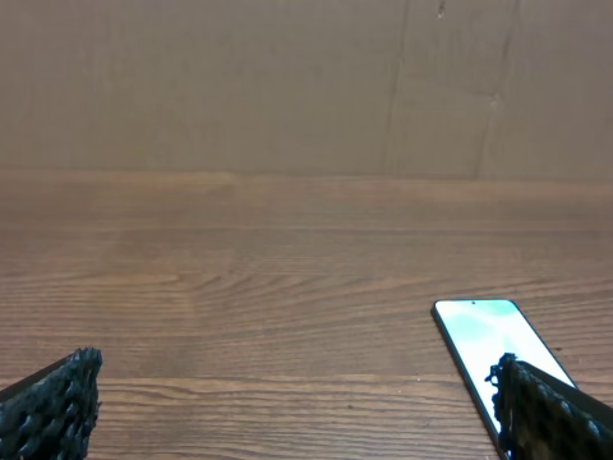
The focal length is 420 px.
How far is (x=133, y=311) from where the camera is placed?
350 millimetres

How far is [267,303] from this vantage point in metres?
0.368

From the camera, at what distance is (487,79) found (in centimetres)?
57.0

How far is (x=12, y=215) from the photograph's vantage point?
477 millimetres

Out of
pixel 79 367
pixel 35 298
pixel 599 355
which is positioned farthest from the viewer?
pixel 35 298

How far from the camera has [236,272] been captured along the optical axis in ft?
1.321

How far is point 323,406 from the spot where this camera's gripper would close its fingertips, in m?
0.203

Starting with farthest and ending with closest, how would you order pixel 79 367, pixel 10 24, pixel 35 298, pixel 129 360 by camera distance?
pixel 10 24
pixel 35 298
pixel 129 360
pixel 79 367

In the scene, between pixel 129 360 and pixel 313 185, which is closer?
pixel 129 360

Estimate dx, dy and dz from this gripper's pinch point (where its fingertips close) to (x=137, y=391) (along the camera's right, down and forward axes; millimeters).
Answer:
(-115, 77, 187)

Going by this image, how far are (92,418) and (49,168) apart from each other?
615 millimetres

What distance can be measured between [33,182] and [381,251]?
0.471 meters

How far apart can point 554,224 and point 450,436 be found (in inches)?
14.26

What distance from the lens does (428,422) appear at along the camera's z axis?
0.895 ft

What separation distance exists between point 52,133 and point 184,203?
0.763 ft

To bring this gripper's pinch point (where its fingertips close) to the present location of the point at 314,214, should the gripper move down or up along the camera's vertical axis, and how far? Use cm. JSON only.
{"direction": "up", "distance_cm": 5.4}

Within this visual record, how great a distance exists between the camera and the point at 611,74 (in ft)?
1.879

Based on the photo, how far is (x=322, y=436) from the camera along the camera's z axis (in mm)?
261

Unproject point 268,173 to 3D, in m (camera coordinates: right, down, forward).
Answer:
(-0.056, -0.084, 0.614)

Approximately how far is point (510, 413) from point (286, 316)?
26.9cm

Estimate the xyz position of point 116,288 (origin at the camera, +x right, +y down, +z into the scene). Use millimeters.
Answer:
(-173, 53, 376)

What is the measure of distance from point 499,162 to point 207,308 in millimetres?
498

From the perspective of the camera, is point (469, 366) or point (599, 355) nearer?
point (469, 366)

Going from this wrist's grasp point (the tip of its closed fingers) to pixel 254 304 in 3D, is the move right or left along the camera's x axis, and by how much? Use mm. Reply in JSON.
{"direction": "left", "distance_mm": 44}

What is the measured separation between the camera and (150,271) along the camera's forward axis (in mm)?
398

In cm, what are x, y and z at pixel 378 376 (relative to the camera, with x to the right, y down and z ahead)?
(5.3, 10.7, 30.3)
